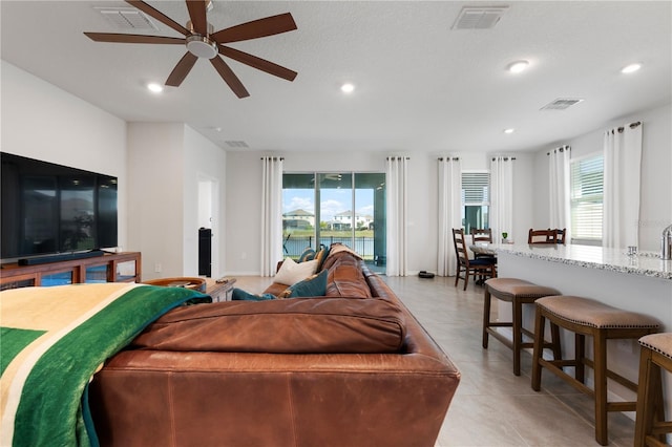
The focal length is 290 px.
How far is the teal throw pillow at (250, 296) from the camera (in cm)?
114.9
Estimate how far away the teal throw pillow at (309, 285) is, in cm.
131.7
